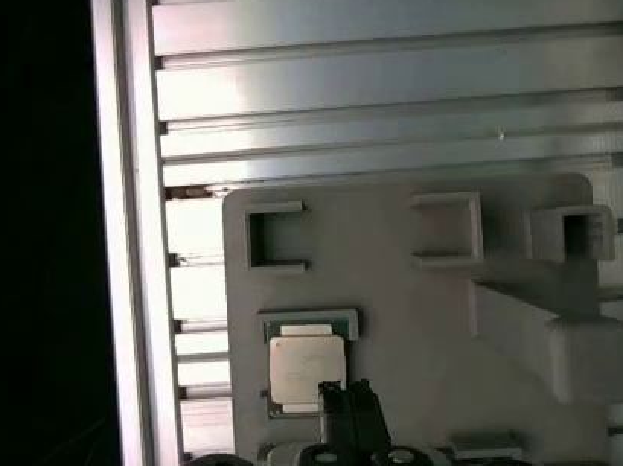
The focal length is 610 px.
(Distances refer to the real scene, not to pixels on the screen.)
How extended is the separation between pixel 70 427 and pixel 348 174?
1.048 meters

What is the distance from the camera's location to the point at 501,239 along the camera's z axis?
1.169ft

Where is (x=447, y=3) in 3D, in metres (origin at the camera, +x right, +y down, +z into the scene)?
(0.082, -0.138, 0.356)

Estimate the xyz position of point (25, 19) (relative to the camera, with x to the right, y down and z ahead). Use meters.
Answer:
(-0.565, -0.422, 1.147)

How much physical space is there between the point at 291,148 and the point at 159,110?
0.083 metres

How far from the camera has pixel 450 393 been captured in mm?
359

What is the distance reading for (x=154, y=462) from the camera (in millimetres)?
367

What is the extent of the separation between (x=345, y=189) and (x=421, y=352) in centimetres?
10.5

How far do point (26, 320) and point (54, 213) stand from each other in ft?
0.707

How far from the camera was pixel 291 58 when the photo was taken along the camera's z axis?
0.358m

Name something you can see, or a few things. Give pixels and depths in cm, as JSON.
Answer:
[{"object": "ribbed tabletop", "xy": [392, 20], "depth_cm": 35.7}, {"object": "grey fixture plate", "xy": [422, 325], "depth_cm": 35.7}, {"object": "cpu", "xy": [308, 370], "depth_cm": 34.3}]

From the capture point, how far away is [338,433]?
138 millimetres

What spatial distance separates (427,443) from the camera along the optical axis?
0.360 meters

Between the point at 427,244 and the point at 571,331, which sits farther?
the point at 427,244

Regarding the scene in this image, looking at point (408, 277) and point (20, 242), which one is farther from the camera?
point (20, 242)

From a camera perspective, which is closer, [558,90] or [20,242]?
[558,90]

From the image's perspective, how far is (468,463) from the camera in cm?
33.9

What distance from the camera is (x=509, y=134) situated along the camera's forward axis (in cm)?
36.0
